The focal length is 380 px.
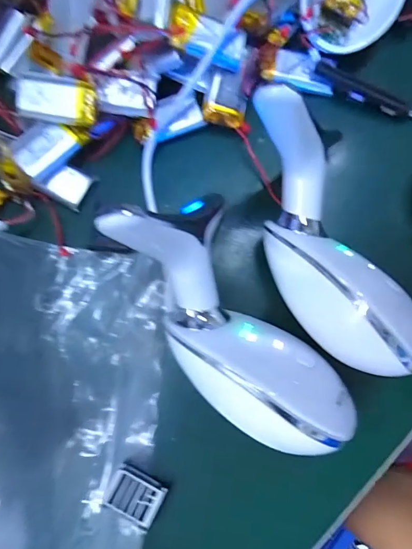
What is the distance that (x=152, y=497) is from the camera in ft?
0.531

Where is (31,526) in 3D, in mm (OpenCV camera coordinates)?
(-72, 104, 157)

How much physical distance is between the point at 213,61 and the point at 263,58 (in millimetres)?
32

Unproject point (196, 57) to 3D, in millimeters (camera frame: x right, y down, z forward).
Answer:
(-5, -105, 184)

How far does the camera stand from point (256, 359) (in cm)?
14.3

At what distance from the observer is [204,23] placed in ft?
0.588

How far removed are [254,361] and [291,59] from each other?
0.535 feet

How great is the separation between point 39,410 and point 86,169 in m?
0.118

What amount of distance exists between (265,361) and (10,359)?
0.388 ft

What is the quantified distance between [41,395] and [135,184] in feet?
0.370

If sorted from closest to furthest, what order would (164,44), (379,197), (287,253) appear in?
(287,253) < (164,44) < (379,197)

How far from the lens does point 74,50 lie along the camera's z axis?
0.189 metres

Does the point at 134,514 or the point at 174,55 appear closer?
the point at 134,514

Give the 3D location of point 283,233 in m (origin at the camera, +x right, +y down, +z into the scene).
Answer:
(0.034, -0.018, 0.162)

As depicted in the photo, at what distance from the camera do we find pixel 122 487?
16.1 centimetres

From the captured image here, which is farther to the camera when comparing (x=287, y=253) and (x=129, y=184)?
(x=129, y=184)

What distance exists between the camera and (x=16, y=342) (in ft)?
0.586

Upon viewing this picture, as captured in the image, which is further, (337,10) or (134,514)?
(337,10)

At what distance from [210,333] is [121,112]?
12.0cm

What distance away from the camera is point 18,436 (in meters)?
0.168

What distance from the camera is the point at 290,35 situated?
0.203m

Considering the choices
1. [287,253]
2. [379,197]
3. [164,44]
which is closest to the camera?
[287,253]

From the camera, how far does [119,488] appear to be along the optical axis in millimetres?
160
